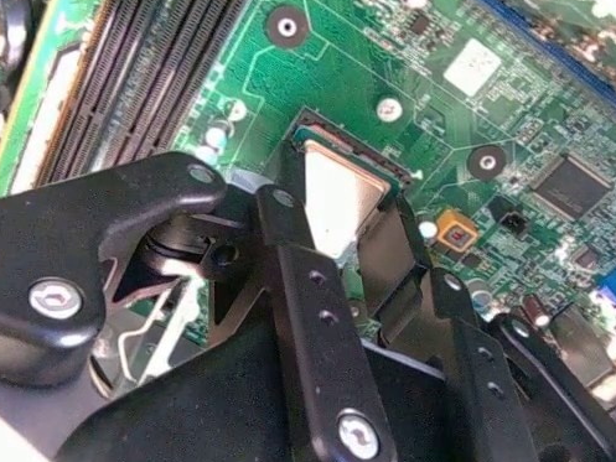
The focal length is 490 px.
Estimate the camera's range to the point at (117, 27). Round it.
roughly 0.13m
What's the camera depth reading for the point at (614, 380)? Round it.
roughly 0.16m
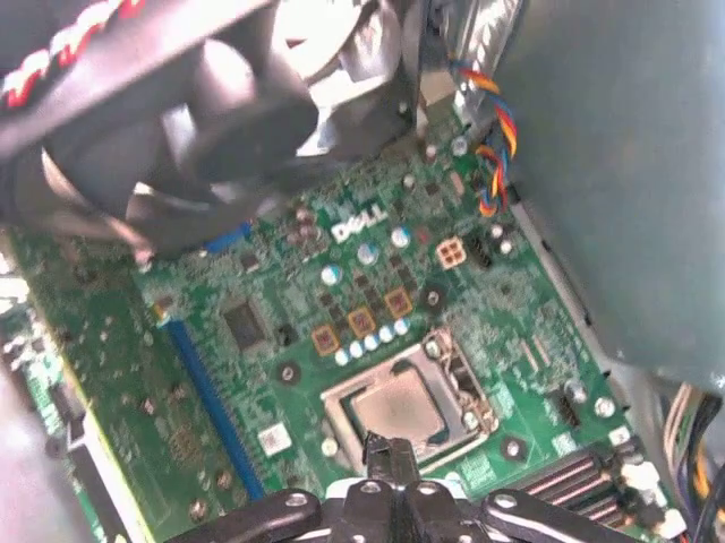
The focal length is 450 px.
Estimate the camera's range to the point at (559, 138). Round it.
roughly 0.15m
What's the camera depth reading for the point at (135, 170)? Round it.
roughly 0.11m
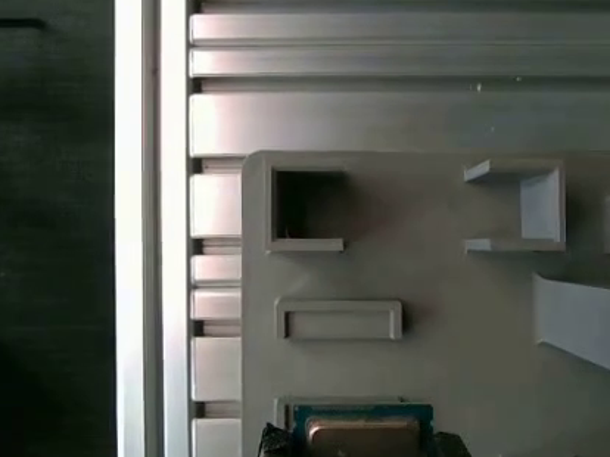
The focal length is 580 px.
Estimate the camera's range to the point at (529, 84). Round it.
roughly 0.29m
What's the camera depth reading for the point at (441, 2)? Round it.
roughly 0.29m
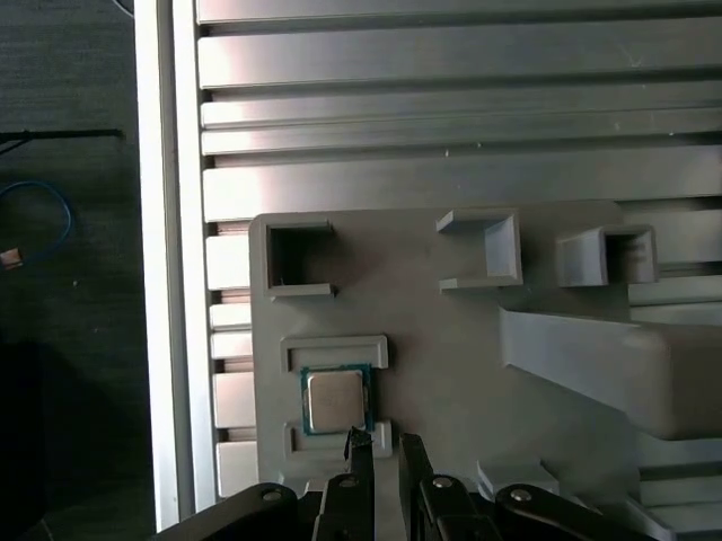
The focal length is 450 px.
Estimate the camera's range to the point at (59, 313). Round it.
roughly 1.10m
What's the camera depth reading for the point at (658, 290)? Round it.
roughly 0.27m
